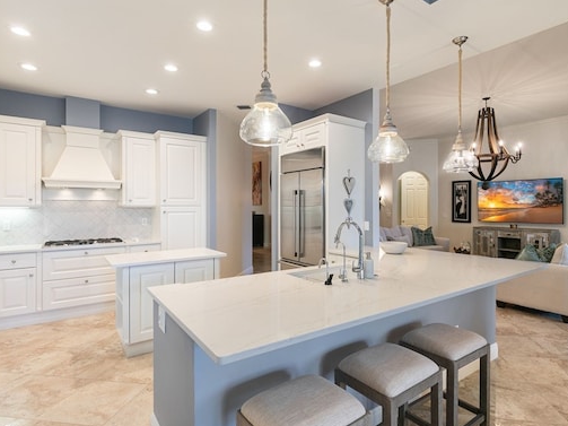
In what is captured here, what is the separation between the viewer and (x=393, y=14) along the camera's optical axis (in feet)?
7.61

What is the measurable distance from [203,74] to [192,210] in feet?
6.67

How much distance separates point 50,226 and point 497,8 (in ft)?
17.3

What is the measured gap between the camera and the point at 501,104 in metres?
5.22

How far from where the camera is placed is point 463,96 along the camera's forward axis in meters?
4.79

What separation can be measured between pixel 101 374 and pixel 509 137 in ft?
26.5

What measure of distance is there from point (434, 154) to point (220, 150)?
5791mm

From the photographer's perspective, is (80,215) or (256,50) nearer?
(256,50)

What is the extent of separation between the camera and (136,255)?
3286mm

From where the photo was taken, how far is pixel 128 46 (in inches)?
115

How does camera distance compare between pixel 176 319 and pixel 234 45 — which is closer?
pixel 176 319

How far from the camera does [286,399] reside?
135 centimetres

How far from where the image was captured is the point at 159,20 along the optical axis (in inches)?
97.4

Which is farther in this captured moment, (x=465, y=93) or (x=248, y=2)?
(x=465, y=93)

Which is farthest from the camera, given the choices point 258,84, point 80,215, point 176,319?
point 80,215

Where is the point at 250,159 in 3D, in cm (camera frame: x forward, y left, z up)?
(587, 59, 95)

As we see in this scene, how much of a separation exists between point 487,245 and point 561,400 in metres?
5.37

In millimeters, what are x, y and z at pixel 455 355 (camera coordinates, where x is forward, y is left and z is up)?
(1828, -956, -789)

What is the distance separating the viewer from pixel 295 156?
4118mm

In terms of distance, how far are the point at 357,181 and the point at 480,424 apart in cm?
252

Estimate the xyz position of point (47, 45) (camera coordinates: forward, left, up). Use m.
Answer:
(2.91, 2.05, 1.46)

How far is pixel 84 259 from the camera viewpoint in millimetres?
4155

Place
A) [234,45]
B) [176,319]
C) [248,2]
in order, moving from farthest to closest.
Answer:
[234,45], [248,2], [176,319]
